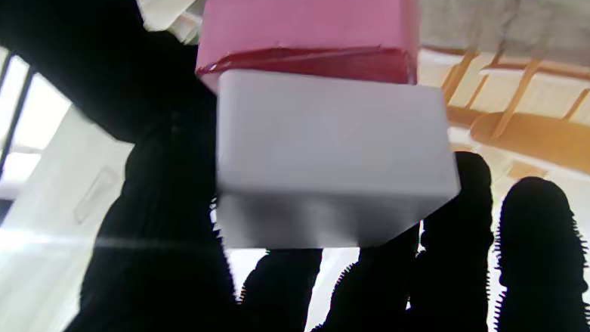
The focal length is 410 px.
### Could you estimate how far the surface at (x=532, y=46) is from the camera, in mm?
approx. 454 millimeters

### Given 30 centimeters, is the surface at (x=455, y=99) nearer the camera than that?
no

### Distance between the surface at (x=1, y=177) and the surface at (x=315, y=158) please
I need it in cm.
approx. 138.3 centimeters

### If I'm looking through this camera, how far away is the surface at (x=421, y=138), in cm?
approx. 9.7 centimeters

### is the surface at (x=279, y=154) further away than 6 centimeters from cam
yes

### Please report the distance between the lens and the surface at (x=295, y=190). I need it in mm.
approx. 89 millimeters

